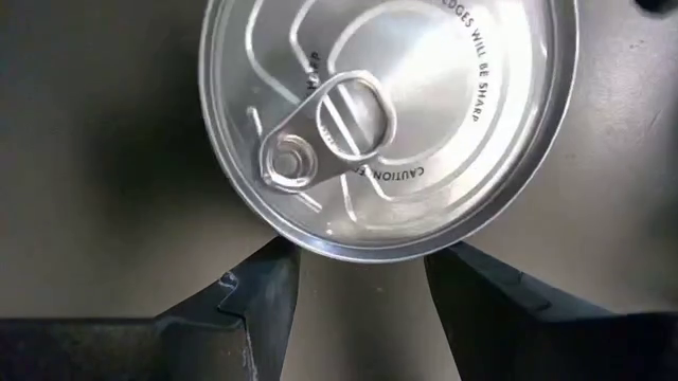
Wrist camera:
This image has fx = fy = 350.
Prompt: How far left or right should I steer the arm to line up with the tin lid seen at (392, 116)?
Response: Roughly 0.2 cm to the right.

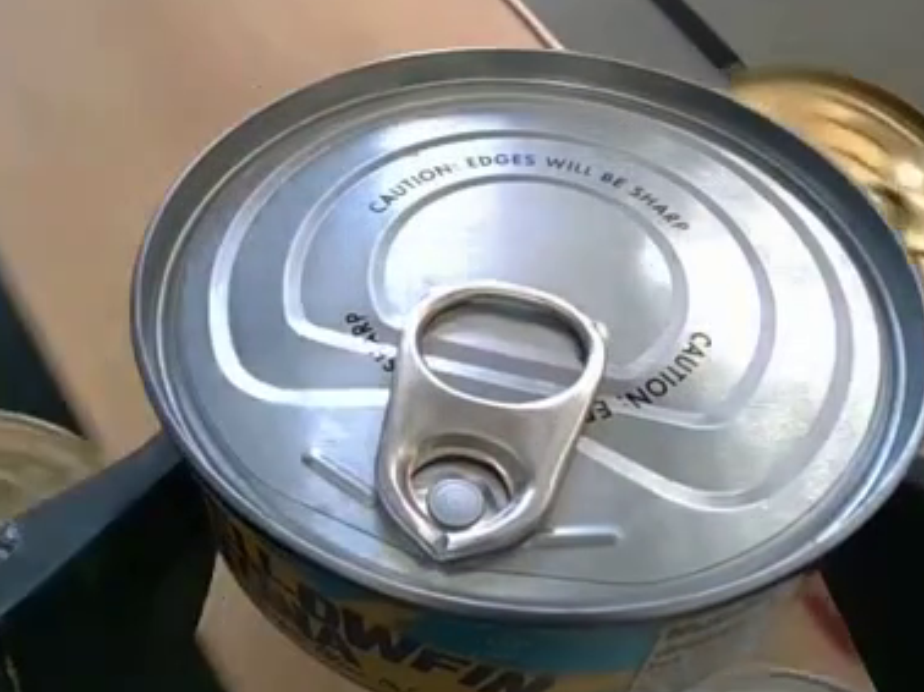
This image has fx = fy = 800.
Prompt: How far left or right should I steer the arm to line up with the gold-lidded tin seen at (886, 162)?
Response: Roughly 10.7 cm to the right.

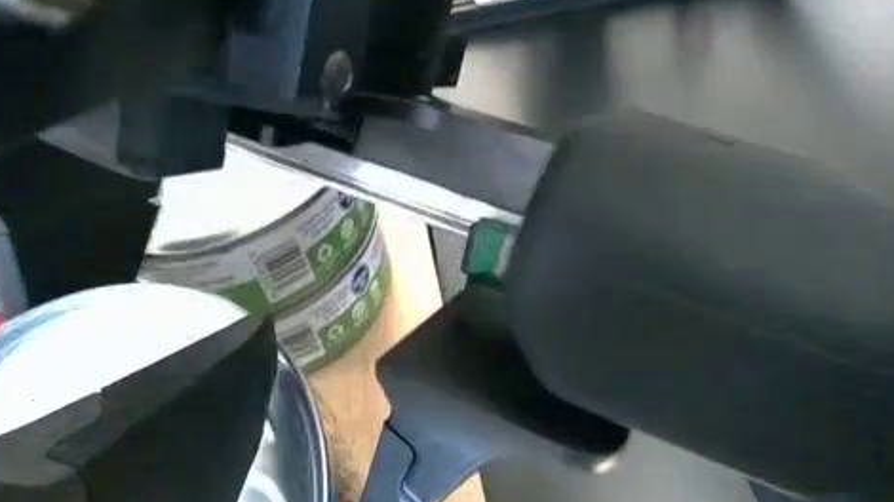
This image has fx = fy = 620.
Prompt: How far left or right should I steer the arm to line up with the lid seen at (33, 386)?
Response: Roughly 9.3 cm to the left.

